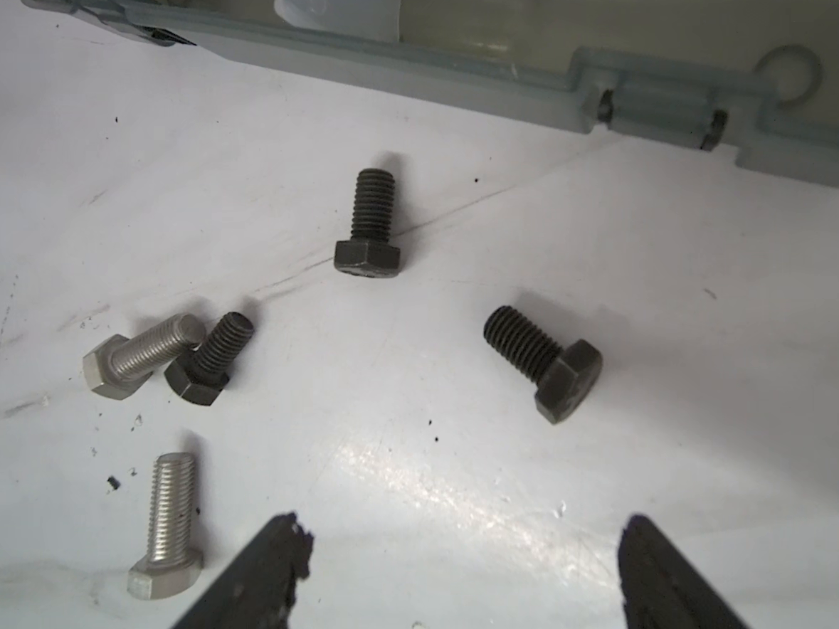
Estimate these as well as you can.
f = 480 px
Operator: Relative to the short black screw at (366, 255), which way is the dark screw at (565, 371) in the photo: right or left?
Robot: right
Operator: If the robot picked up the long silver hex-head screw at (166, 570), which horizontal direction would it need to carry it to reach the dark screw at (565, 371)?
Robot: right
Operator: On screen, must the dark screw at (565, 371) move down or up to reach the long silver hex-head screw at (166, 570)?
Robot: down
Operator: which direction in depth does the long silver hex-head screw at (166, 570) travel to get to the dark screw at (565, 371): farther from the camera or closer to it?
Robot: closer
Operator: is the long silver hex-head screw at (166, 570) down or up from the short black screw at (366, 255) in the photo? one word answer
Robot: down
